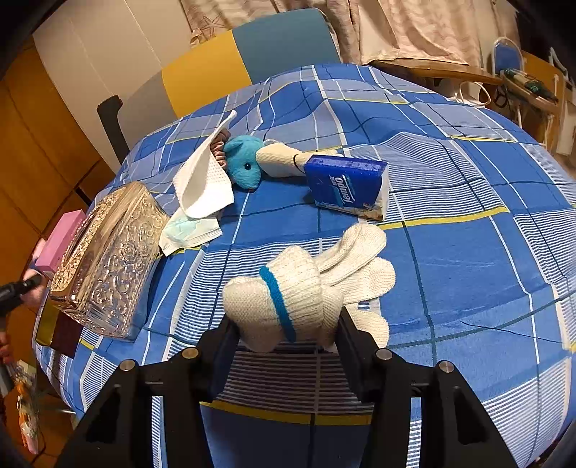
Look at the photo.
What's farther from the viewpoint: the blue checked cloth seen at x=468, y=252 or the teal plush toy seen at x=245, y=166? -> That would be the teal plush toy.
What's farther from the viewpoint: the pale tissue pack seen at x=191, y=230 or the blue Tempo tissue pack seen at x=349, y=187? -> That would be the pale tissue pack.
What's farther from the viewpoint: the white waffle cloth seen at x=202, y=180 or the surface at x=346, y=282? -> That would be the white waffle cloth seen at x=202, y=180.
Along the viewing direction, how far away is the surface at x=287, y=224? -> That's 227mm.
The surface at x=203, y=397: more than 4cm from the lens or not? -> yes
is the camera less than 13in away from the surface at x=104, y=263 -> yes
